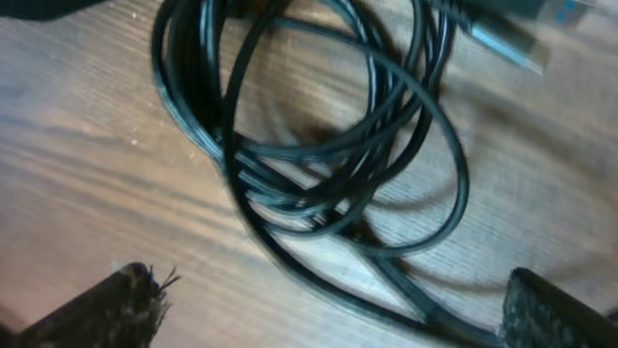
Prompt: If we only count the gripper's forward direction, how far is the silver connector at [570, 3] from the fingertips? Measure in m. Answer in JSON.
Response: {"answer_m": 0.069}

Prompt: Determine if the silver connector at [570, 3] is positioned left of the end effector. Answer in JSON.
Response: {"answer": false}

